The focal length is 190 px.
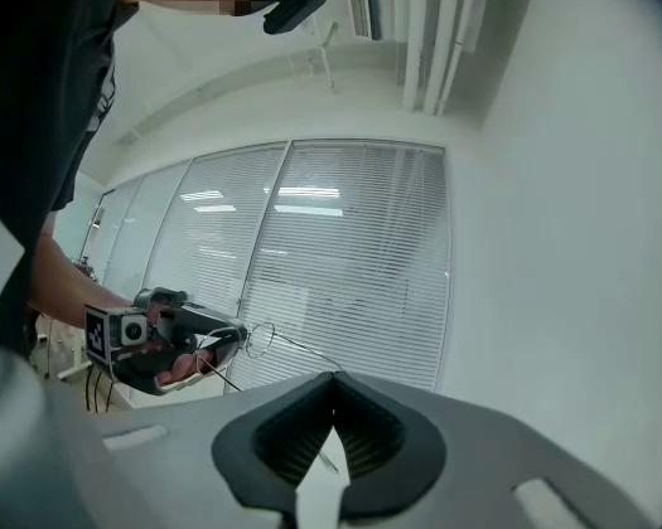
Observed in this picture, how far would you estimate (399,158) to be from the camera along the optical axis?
3.512ft

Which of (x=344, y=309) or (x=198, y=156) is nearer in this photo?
(x=344, y=309)

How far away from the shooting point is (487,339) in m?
0.643

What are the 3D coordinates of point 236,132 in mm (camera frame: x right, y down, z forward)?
(-838, -1184, 1428)

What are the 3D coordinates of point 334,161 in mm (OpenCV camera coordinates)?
(22, -648, 1127)

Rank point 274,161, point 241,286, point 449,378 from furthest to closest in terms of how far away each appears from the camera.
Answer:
1. point 274,161
2. point 241,286
3. point 449,378

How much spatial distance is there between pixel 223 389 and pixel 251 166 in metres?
1.448

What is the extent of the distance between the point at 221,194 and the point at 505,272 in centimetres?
173.4

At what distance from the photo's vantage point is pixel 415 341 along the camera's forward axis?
0.763 m

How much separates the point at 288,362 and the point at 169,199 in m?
1.738

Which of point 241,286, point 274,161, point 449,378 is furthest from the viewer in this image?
point 274,161

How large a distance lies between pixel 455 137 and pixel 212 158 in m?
1.888

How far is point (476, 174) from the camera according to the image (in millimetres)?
883

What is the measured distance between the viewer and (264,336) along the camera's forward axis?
89.0 cm

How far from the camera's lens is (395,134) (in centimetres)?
108.7

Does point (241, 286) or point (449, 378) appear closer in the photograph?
point (449, 378)

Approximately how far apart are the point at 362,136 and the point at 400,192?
1.618 ft

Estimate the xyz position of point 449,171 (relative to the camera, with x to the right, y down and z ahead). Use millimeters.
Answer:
(676, -544, 939)

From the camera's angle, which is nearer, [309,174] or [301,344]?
[301,344]

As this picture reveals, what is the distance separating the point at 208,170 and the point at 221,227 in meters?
0.682

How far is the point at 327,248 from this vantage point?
3.144ft

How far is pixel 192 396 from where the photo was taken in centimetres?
85.5

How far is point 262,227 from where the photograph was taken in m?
1.075
